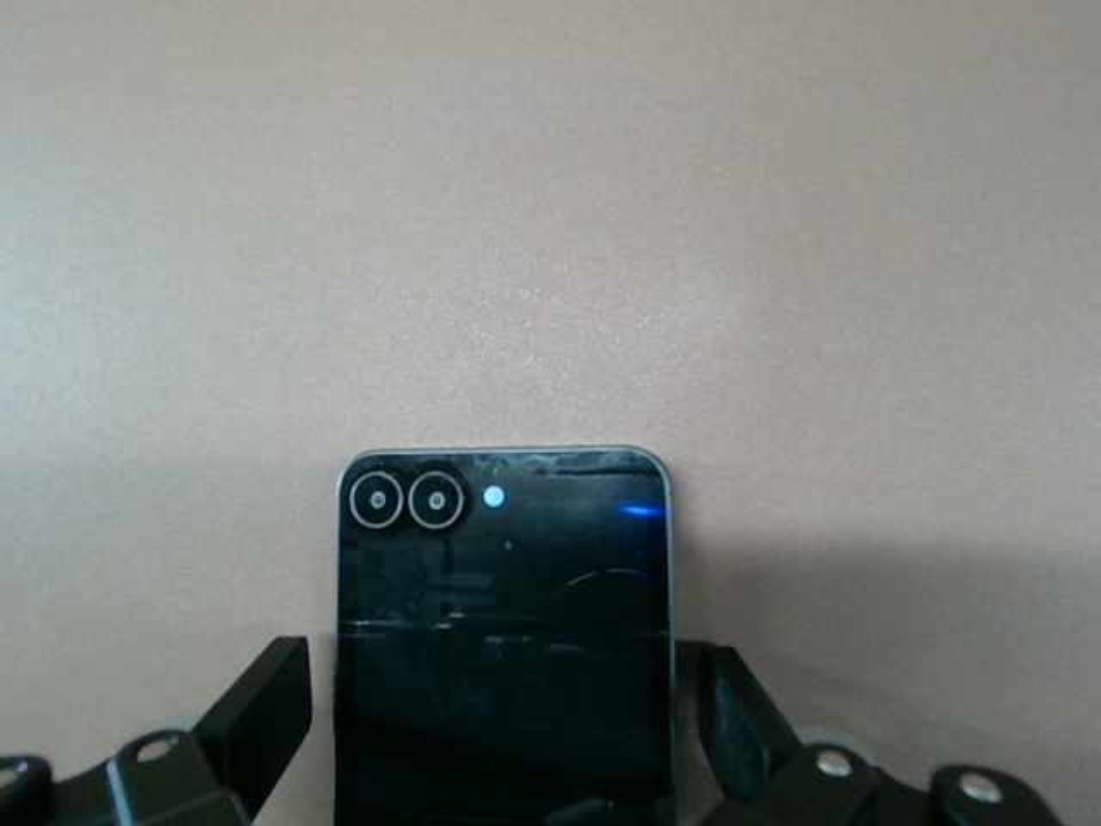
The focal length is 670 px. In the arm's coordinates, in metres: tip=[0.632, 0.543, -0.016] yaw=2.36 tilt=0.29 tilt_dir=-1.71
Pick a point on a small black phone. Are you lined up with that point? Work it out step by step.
Small black phone: at (498, 635)
Spot straight below the gripper: (511, 658)
Error right in the picture ≈ 0.004 m
Error up in the picture ≈ 0.011 m
Picture right, in the arm's axes = (cos(yaw), sin(yaw)) = (cos(2.36), sin(2.36)) = (-0.710, 0.704)
Picture up, in the arm's axes = (-sin(yaw), cos(yaw)) = (-0.704, -0.710)
Move = error right × picture right + error up × picture up = 0.004 × (-0.710, 0.704) + 0.011 × (-0.704, -0.710) = (-0.011, -0.005) m
Goal = tip + move = (0.632, 0.543) + (-0.011, -0.005) = (0.621, 0.538) m
Distance to move = √((-0.011)² + (-0.005)²) = 0.012 m
Lined up (within 0.02 m)? 0.012 < 0.02, so yes
